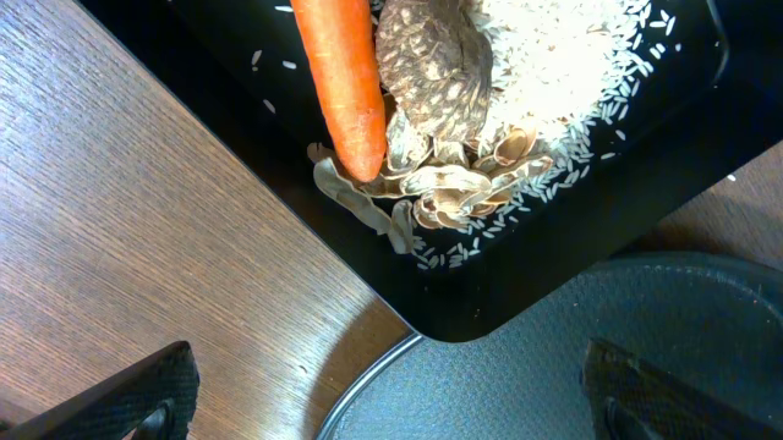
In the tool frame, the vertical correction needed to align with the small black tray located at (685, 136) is 3 centimetres up.
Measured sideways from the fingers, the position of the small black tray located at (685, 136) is 12 centimetres right.
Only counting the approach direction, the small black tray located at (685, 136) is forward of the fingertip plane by 9 centimetres.
